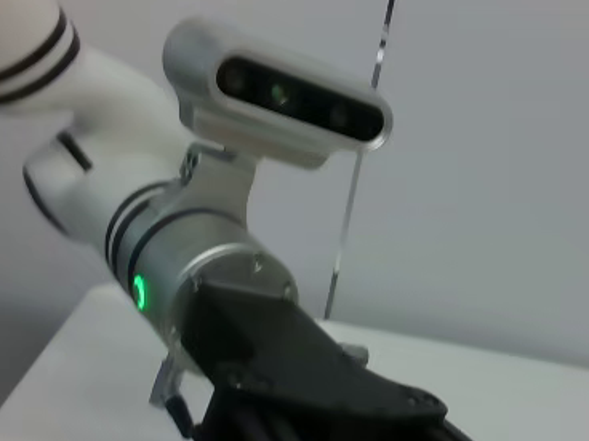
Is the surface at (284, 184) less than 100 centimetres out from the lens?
yes

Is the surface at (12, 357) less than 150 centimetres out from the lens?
yes

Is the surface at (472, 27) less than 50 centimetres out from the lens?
no

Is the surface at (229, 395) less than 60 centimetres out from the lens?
yes

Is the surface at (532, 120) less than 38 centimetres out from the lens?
no

